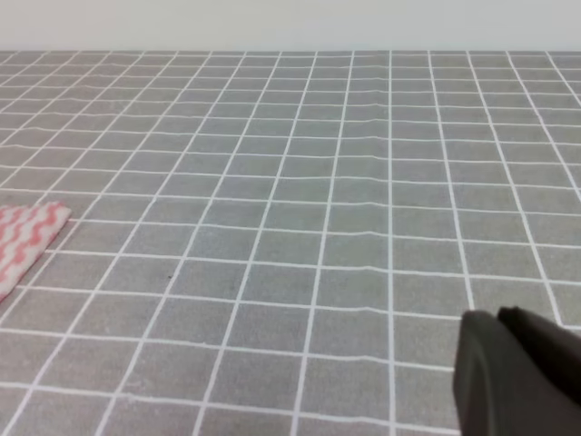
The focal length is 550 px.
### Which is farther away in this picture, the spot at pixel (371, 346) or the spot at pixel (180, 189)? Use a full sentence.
Of the pair the spot at pixel (371, 346) and the spot at pixel (180, 189), the one farther out is the spot at pixel (180, 189).

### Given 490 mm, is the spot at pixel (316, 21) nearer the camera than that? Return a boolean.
false

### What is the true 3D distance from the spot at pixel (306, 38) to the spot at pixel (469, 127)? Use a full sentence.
Taking depth into account, the spot at pixel (306, 38) and the spot at pixel (469, 127) are 284 mm apart.

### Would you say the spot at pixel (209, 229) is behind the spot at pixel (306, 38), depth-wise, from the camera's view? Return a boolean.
false

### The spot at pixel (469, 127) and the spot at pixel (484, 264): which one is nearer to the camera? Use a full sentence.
Between the spot at pixel (469, 127) and the spot at pixel (484, 264), the lens is nearest to the spot at pixel (484, 264).

